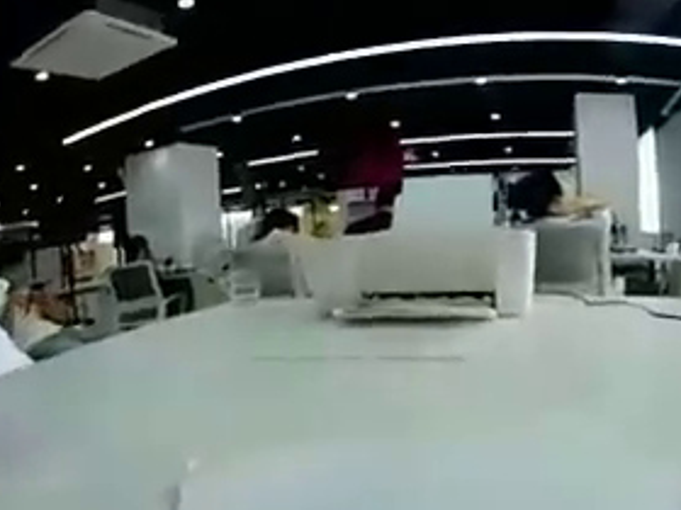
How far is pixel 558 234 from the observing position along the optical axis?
2085 mm

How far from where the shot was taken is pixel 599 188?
5053mm

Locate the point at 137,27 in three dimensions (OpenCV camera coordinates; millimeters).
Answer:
(-1352, -1558, 2983)

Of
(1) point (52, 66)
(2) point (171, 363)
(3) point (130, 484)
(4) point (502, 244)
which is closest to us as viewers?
(3) point (130, 484)

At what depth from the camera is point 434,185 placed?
3.825 ft

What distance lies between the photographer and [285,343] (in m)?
0.735

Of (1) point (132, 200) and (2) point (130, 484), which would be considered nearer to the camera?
(2) point (130, 484)

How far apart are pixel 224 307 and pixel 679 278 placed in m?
3.050

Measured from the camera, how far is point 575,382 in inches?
17.06

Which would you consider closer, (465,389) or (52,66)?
(465,389)

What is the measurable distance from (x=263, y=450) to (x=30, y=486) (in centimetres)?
18.5

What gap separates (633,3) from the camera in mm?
3173

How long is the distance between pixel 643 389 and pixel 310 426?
0.973 feet

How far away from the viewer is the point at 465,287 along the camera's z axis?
88.2 centimetres

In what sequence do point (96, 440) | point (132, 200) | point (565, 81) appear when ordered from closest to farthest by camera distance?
point (96, 440) < point (565, 81) < point (132, 200)

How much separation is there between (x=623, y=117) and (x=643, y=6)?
2.053 metres

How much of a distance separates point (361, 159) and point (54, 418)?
10.022 ft

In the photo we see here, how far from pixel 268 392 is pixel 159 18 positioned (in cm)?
346.2

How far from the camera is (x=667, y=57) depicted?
4.054 metres

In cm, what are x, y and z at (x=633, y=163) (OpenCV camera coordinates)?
(313.1, -116.4, 496.0)

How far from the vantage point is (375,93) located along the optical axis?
5.586 meters

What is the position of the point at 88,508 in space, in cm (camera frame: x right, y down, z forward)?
(-16.5, 14.7, 26.6)

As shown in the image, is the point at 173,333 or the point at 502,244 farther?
the point at 173,333
